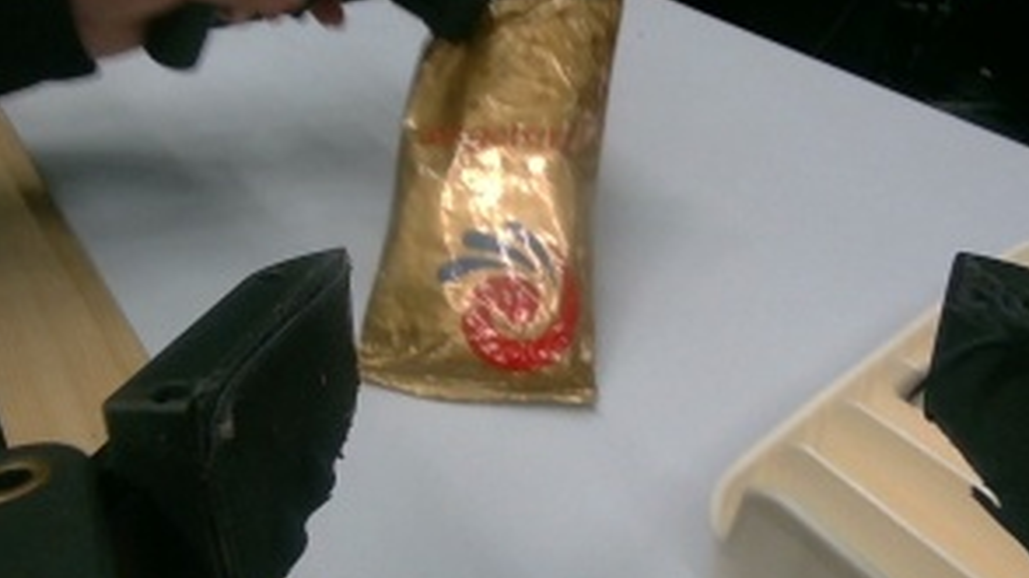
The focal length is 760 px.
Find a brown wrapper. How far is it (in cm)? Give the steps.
Location: (477, 331)
Opposite edges: (396, 177), (592, 190)
Span in the image = √((592 − 396)² + (190 − 177)²) = 196 px
Real span ≈ 8.2 cm
Distance from the camera = focal length × real span / span in the image = 760 × 8.2 / 196 = 31.8 cm
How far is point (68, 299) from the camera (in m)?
0.340
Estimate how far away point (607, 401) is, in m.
0.297
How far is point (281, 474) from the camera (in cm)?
7.7
